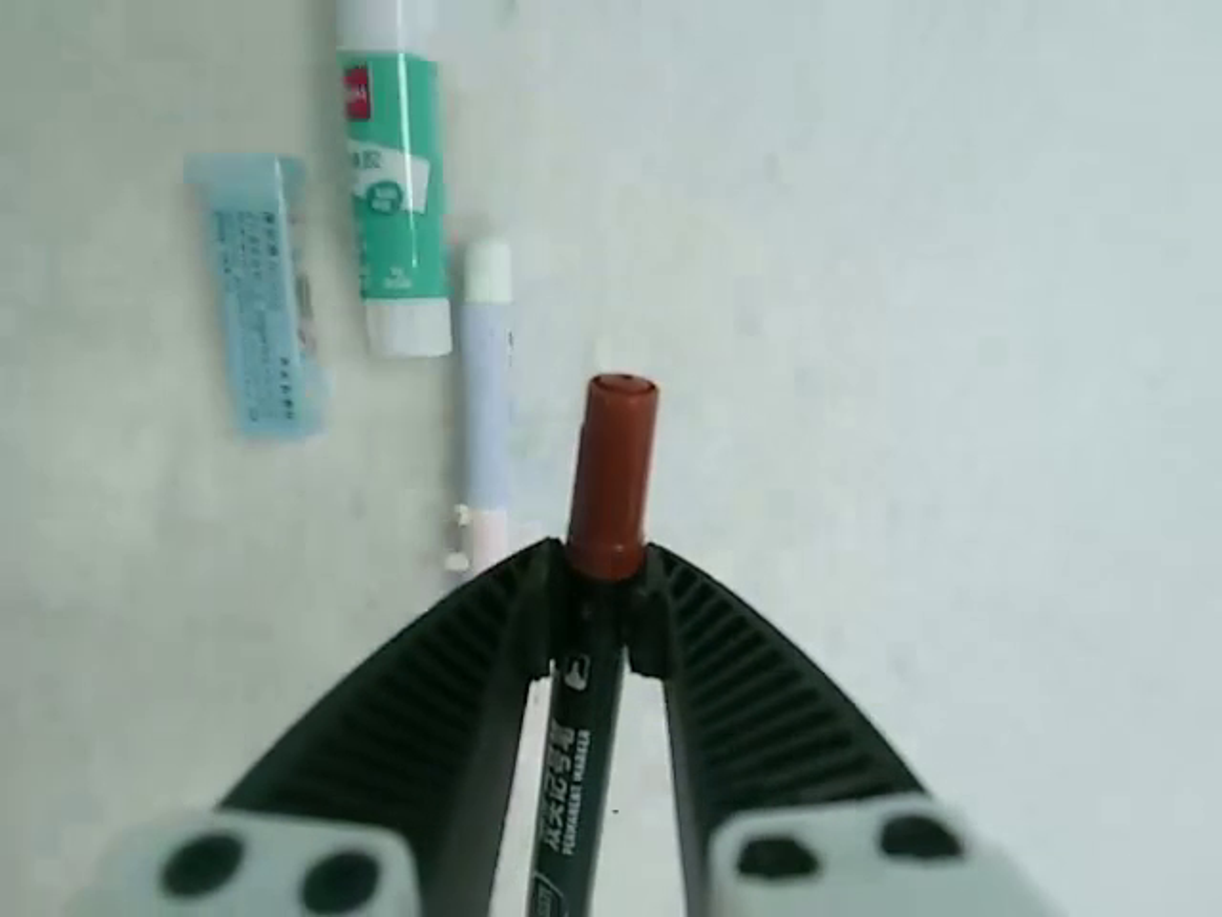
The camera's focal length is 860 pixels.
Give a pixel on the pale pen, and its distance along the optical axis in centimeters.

x=485, y=373, 23.9 cm

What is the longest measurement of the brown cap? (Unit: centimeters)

3.2

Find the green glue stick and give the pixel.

x=392, y=182

